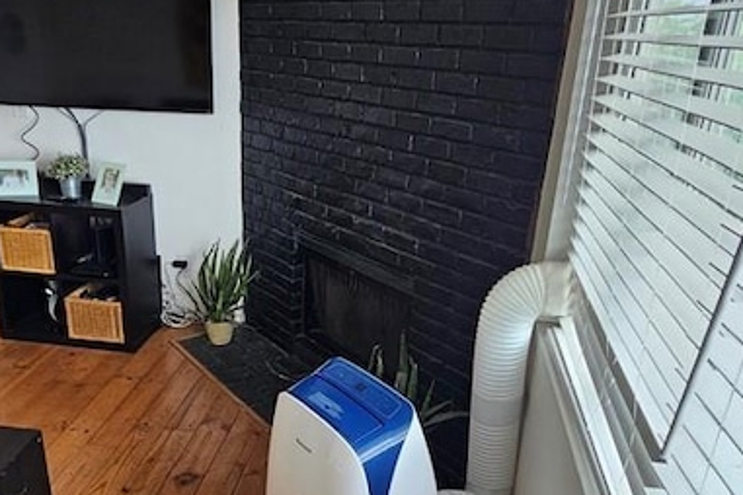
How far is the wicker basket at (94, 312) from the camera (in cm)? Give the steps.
Opposite edges: (64, 315), (123, 315)
Real span ~ 29.1 cm
Apparent span = 123 - 64 = 59 px
Focal length ~ 680 px
Depth = focal length * real span / apparent span = 680 * 29.1 / 59 = 335.4 cm
